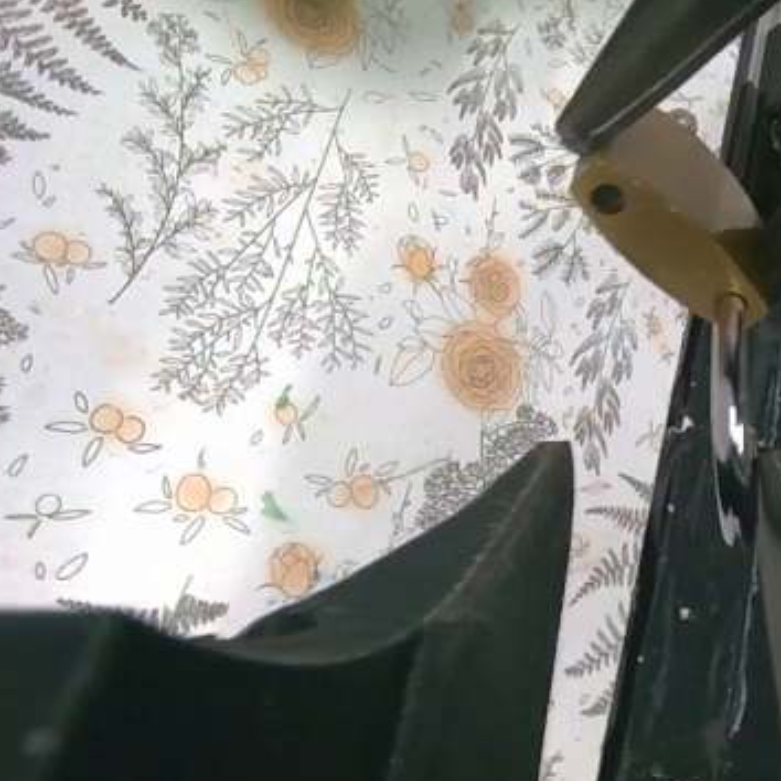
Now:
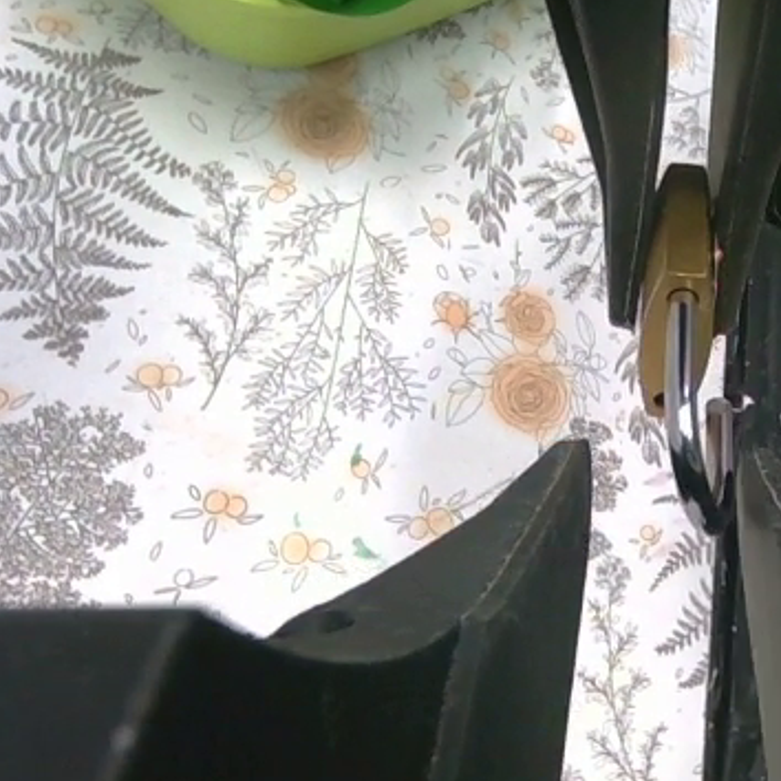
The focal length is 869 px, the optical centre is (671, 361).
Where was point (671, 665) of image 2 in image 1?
[578, 689]
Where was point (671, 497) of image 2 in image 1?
[606, 508]
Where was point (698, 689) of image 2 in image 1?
[599, 719]
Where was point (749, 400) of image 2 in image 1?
[689, 421]
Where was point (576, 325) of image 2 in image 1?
[540, 305]
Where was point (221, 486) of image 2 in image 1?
[116, 401]
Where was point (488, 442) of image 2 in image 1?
[431, 412]
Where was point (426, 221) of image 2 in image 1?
[406, 152]
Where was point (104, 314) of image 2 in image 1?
[4, 157]
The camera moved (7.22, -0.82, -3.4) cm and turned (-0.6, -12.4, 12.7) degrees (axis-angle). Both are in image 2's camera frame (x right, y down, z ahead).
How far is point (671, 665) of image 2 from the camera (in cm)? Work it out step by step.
In image 1: (578, 689)
Lens distortion: small
Corrected for the turn = (578, 689) rotated by (0.6, 12.4, -12.7) degrees = (839, 673)
Disparity in x = 839 − 671 = 168 px
Pixels from centre = 839 − 671 = 168 px
Depth = (focal length × move right − pixels from centre × move ahead) / disparity = (869 × 7.22 − 168 × (-3.4)) / 168 = (6274.18 − (-571.2)) / 168 = 6845.38 / 168 = 40.7 cm
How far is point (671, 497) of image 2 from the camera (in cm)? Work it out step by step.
In image 1: (606, 508)
Lens distortion: small
Corrected for the turn = (606, 508) rotated by (0.6, 12.4, -12.7) degrees = (827, 490)
Disparity in x = 827 − 671 = 156 px
Pixels from centre = 827 − 671 = 156 px
Depth = (focal length × move right − pixels from centre × move ahead) / disparity = (869 × 7.22 − 156 × (-3.4)) / 156 = (6274.18 − (-530.4)) / 156 = 6804.58 / 156 = 43.6 cm
